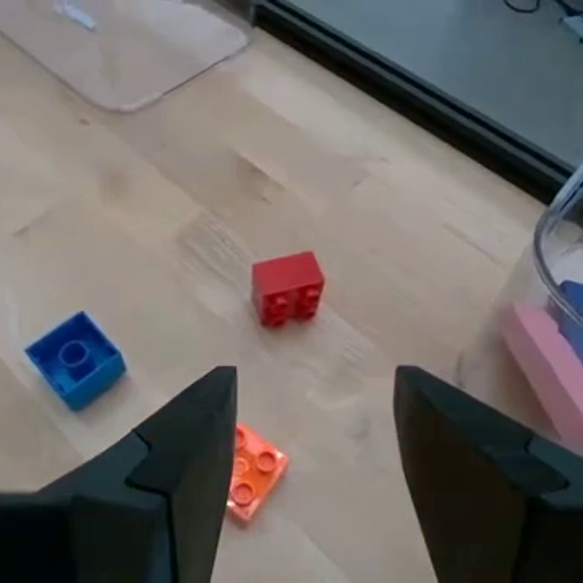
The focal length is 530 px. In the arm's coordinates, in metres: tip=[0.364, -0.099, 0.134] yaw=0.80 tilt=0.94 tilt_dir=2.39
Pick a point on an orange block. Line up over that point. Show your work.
Orange block: at (251, 472)
Where the gripper would land: (295, 514)
Error right in the picture ≈ -0.018 m
Error up in the picture ≈ 0.013 m
Picture right, in the arm's axes = (cos(yaw), sin(yaw)) = (cos(0.80), sin(0.80)) = (0.697, 0.717)
Picture up, in the arm's axes = (-sin(yaw), cos(yaw)) = (-0.717, 0.697)
Move = error right * picture right + error up * picture up = -0.018 * (0.697, 0.717) + 0.013 * (-0.717, 0.697) = (-0.022, -0.004) m
Goal = tip + move = (0.364, -0.099) + (-0.022, -0.004) = (0.342, -0.103) m
Distance to move = sqrt((-0.022)^2 + (-0.004)^2) = 0.022 m
Already lined up (within 0.02 m)? 0.022 >= 0.02, so no
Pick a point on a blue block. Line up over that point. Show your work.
Blue block: at (76, 357)
Where the gripper would land: (295, 514)
Error right in the picture ≈ -0.102 m
Error up in the picture ≈ 0.065 m
Picture right, in the arm's axes = (cos(yaw), sin(yaw)) = (cos(0.80), sin(0.80)) = (0.697, 0.717)
Picture up, in the arm's axes = (-sin(yaw), cos(yaw)) = (-0.717, 0.697)
Move = error right * picture right + error up * picture up = -0.102 * (0.697, 0.717) + 0.065 * (-0.717, 0.697) = (-0.118, -0.028) m
Goal = tip + move = (0.364, -0.099) + (-0.118, -0.028) = (0.246, -0.127) m
Distance to move = sqrt((-0.118)^2 + (-0.028)^2) = 0.121 m
Already lined up (within 0.02 m)? 0.121 >= 0.02, so no
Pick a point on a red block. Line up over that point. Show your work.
Red block: at (287, 289)
Where the gripper would land: (295, 514)
Error right in the picture ≈ -0.002 m
Error up in the picture ≈ 0.097 m
Picture right, in the arm's axes = (cos(yaw), sin(yaw)) = (cos(0.80), sin(0.80)) = (0.697, 0.717)
Picture up, in the arm's axes = (-sin(yaw), cos(yaw)) = (-0.717, 0.697)
Move = error right * picture right + error up * picture up = -0.002 * (0.697, 0.717) + 0.097 * (-0.717, 0.697) = (-0.071, 0.066) m
Goal = tip + move = (0.364, -0.099) + (-0.071, 0.066) = (0.293, -0.033) m
Distance to move = sqrt((-0.071)^2 + 0.066^2) = 0.097 m
Already lined up (within 0.02 m)? 0.097 >= 0.02, so no
